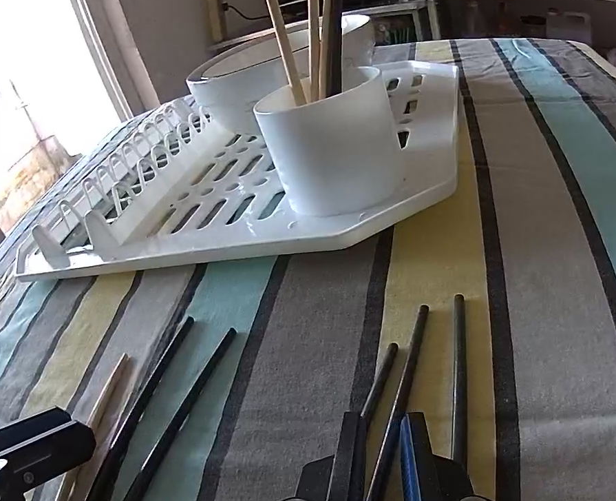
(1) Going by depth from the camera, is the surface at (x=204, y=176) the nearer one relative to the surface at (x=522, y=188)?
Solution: Nope.
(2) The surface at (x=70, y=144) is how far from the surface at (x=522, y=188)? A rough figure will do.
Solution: Approximately 3329 mm.
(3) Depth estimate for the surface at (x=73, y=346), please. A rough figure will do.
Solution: Approximately 223 mm.
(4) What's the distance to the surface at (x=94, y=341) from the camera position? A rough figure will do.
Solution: Approximately 220 mm.
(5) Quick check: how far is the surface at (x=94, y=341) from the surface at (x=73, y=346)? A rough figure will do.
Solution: Approximately 19 mm.
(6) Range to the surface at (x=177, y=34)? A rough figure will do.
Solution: Approximately 1198 mm.
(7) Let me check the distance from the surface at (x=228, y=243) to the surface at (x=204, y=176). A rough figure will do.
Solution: Approximately 125 mm.
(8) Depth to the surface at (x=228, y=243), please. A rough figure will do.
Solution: Approximately 224 mm.
